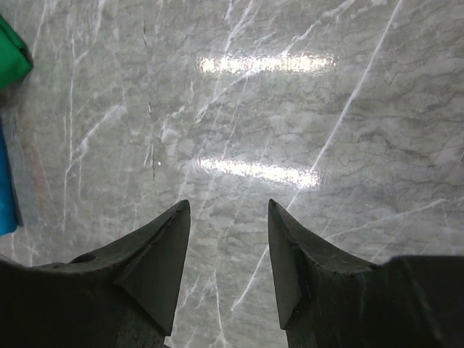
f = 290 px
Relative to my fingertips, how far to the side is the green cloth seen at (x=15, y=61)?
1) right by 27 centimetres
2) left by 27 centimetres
2)
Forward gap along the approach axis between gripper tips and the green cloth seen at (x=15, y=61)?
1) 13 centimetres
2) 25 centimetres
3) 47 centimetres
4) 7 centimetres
2)
